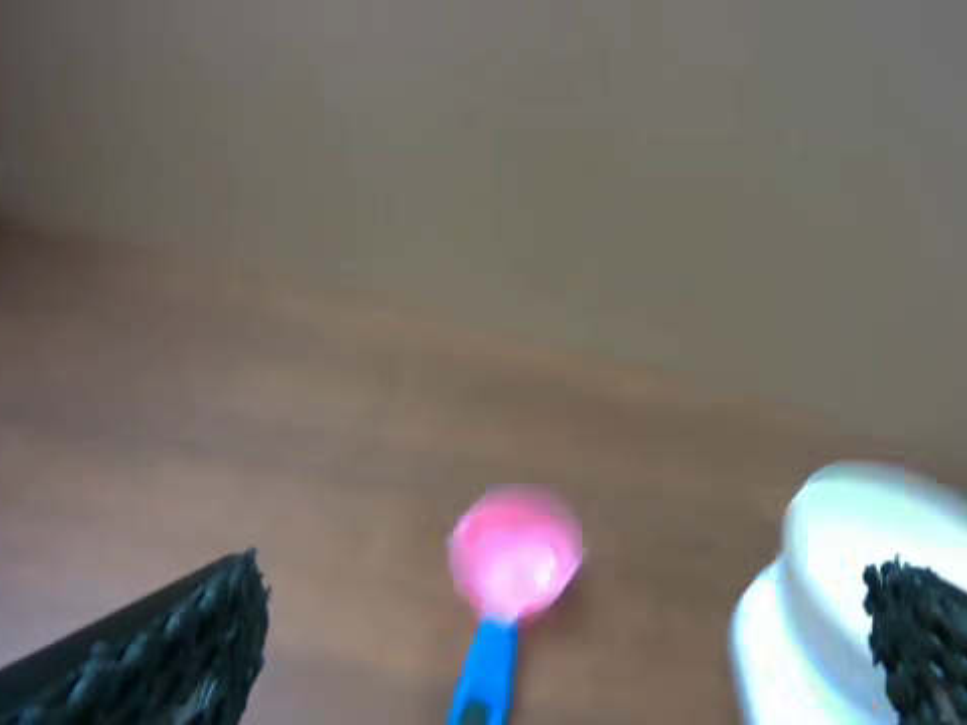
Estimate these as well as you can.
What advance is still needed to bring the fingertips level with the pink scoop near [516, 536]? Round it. 26 cm
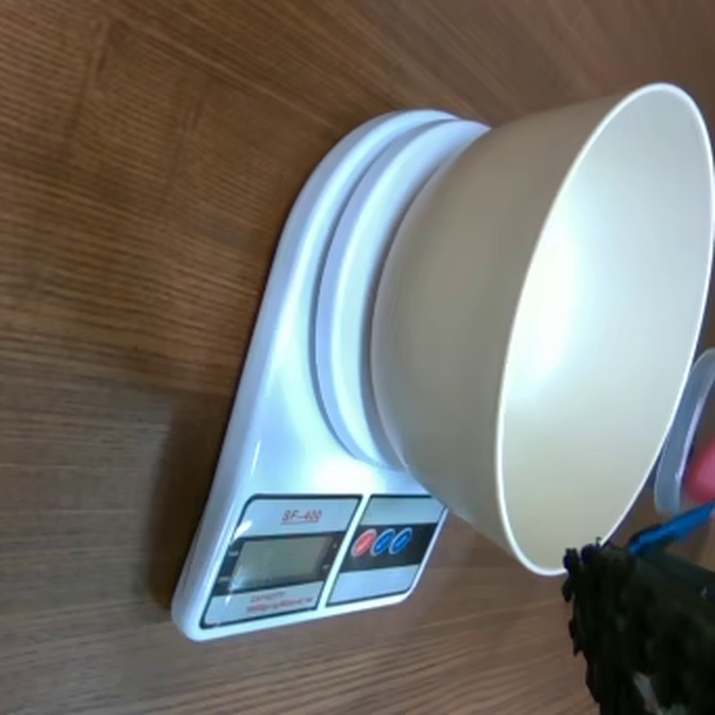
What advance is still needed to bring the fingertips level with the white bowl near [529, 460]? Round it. 17 cm
